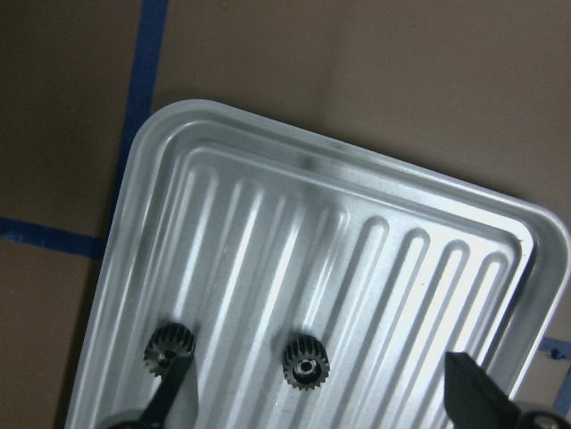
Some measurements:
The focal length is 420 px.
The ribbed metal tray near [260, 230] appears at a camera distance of nineteen centimetres.
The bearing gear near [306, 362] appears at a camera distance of nineteen centimetres.
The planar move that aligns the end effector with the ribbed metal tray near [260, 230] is two centimetres to the left and five centimetres up.
